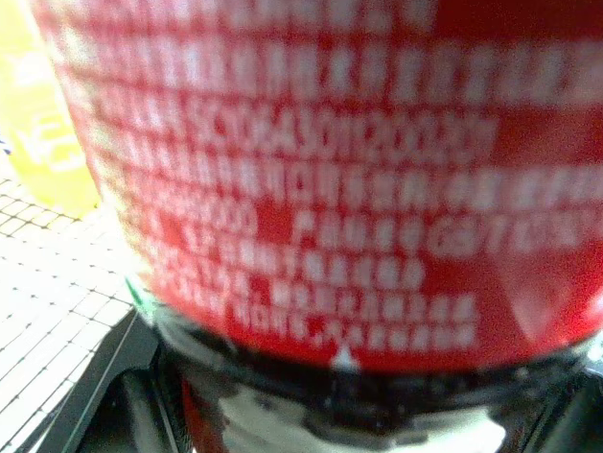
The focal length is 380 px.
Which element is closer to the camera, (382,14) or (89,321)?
(382,14)

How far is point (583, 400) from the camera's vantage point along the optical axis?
2.42 inches

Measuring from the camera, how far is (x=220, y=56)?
38 mm

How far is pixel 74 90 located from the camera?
1.97 inches

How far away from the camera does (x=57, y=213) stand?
22.3cm

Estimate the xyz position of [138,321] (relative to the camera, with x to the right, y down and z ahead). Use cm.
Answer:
(-3.0, 1.7, 6.8)

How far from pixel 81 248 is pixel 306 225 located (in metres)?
0.198

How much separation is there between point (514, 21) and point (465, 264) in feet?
0.084

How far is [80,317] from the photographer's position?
171 millimetres

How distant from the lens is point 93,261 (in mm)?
195

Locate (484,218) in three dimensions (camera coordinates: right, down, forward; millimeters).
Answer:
(21, -1, 43)

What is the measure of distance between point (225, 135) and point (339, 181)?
0.045 feet

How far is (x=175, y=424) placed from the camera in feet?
0.223

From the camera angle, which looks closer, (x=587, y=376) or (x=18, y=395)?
(x=587, y=376)

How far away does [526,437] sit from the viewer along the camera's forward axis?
0.068 meters

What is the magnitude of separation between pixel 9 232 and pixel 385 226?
0.805 ft

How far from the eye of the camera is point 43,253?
0.658 feet

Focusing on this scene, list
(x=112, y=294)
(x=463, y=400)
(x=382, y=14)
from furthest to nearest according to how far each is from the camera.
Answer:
1. (x=112, y=294)
2. (x=463, y=400)
3. (x=382, y=14)

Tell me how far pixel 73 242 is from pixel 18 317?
0.048 m

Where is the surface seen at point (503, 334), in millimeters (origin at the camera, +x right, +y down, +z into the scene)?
(28, 15, 52)

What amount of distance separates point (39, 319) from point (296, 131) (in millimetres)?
184

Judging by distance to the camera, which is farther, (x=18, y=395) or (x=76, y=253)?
(x=76, y=253)

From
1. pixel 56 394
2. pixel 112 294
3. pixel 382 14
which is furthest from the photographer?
pixel 112 294
